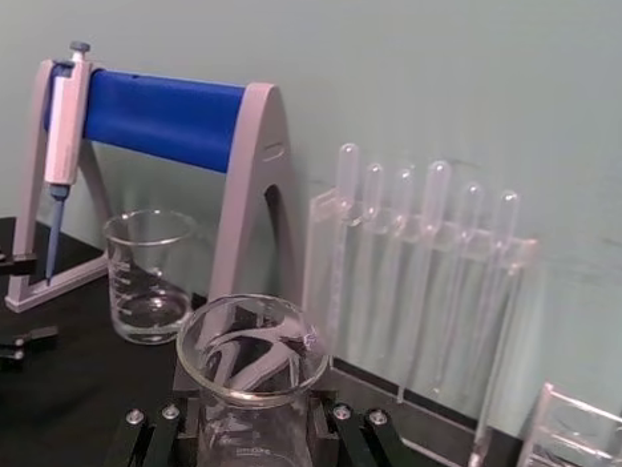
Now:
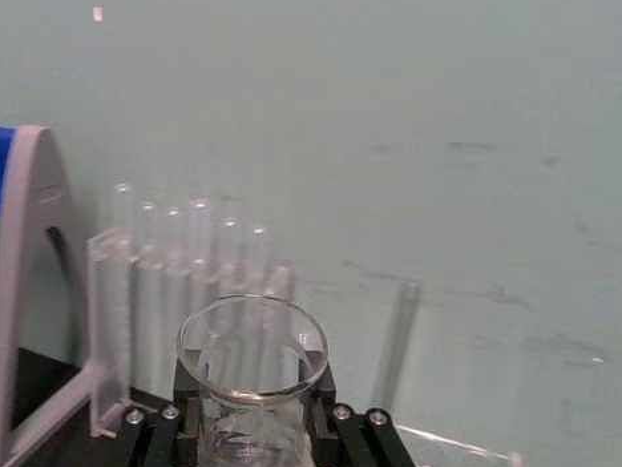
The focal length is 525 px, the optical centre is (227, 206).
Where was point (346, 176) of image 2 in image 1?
[620, 139]
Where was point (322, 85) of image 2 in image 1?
[599, 31]
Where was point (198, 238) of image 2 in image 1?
[432, 203]
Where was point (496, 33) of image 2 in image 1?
out of view
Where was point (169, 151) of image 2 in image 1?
[394, 111]
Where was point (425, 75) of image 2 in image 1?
out of view
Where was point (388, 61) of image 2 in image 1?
out of view
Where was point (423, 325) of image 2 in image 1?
out of view
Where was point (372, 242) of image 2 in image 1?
out of view
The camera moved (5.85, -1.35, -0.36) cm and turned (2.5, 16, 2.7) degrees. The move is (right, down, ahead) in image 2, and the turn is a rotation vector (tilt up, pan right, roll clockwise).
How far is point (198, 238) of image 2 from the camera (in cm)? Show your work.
Match in image 1: (432, 203)
Lens distortion: small
With the camera's turn undone = (432, 203) rotated by (-2.5, -16, -2.7) degrees = (276, 220)
Shift in x = 276 - 198 = 78 px
Pixels from centre = 276 - 227 = 49 px
Depth = (focal length * move right - pixels from centre * move ahead) / shift = (525 * 5.85 - 49 * (-0.36)) / 78 = (3071.25 - (-17.64)) / 78 = 3088.89 / 78 = 39.6 cm
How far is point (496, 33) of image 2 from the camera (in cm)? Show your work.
Match in image 1: out of view, so can't triangulate
Estimated depth ~ 32.4 cm
